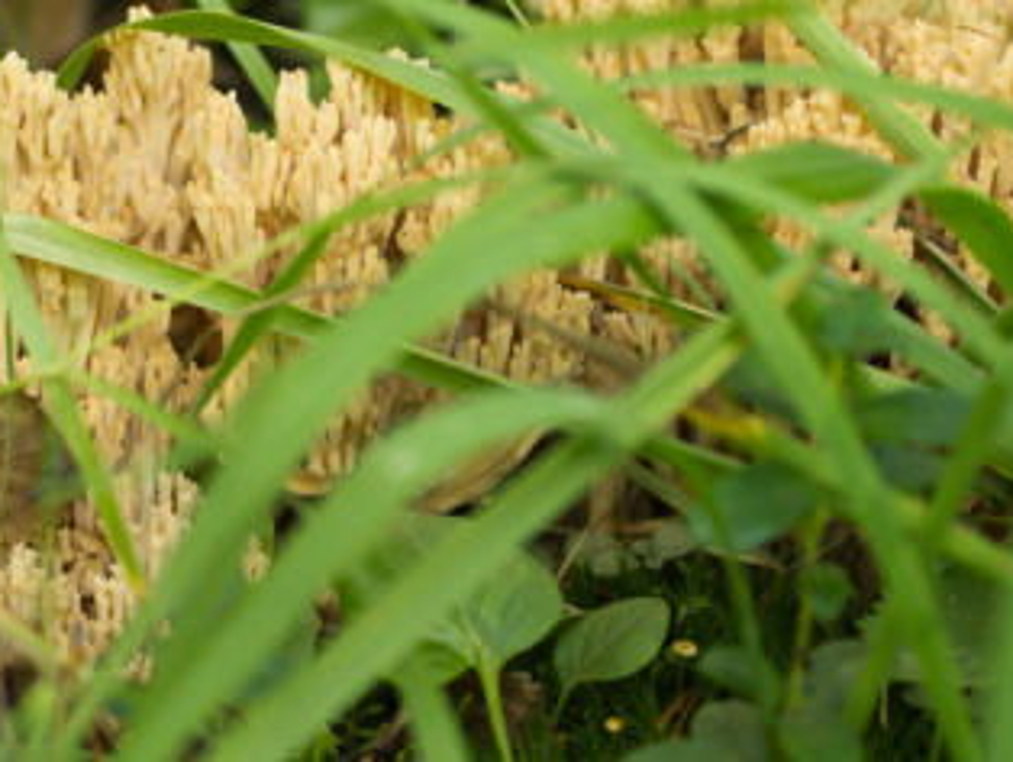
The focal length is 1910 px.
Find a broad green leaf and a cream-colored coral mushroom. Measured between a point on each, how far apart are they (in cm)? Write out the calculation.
Broad green leaf: at (475, 611), depth ~ 29.2 cm
Cream-colored coral mushroom: at (895, 43), depth ~ 35.5 cm
Difference in the image plane ~ 12.3 cm
Depth difference = 35.5 - 29.2 = 6.3 cm
Total distance = sqrt(difference in the image plane**2 + depth difference**2) = sqrt(12.3**2 + 6.3**2) = 13.8 cm
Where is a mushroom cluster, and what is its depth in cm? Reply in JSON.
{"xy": [333, 159], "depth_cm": 32.0}
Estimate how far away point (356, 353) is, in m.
0.219
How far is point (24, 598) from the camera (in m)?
0.296
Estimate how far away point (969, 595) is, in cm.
28.7
